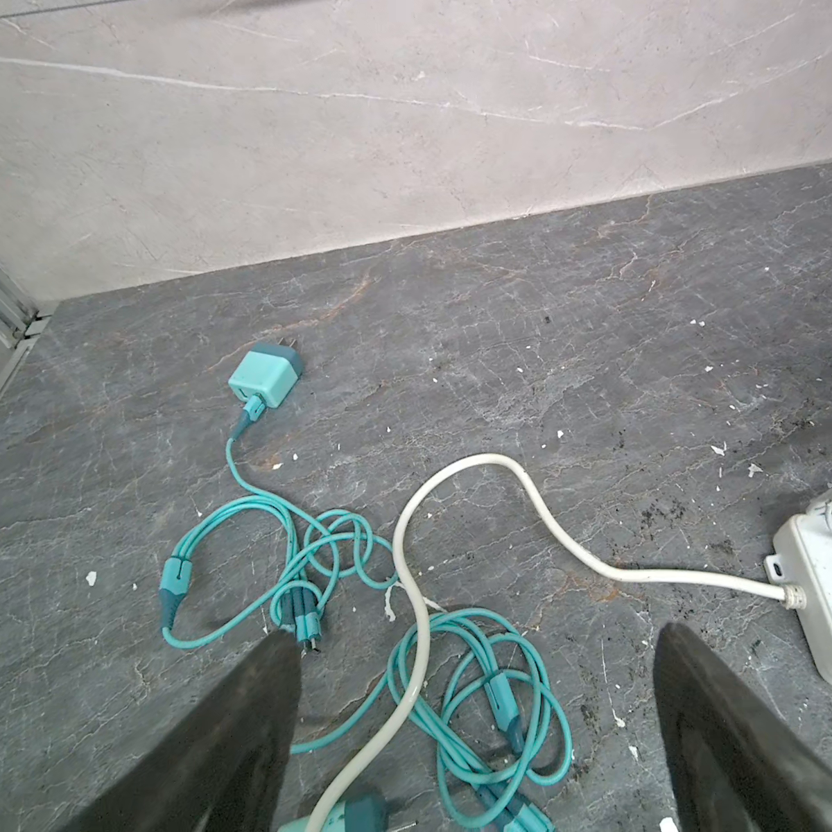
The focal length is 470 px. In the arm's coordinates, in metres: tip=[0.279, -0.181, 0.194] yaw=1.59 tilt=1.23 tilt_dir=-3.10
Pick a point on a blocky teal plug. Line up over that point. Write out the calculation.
Blocky teal plug: pixel (264, 376)
Going straight down, the gripper lands at: (501, 777)
Gap right in the picture ≈ -0.185 m
Gap up in the picture ≈ 0.248 m
Picture right, in the arm's axes = (cos(yaw), sin(yaw)) = (cos(1.59), sin(1.59)) = (-0.019, 1.000)
Picture up, in the arm's axes = (-sin(yaw), cos(yaw)) = (-1.000, -0.019)
Move = gap right × picture right + gap up × picture up = -0.185 × (-0.019, 1.000) + 0.248 × (-1.000, -0.019) = (-0.244, -0.190) m
Target = tip + move = (0.279, -0.181) + (-0.244, -0.190) = (0.035, -0.371) m
Distance to move = √((-0.244)² + (-0.190)²) = 0.309 m
Lined up before the move (within 0.02 m)? 0.309 ≥ 0.02, so no
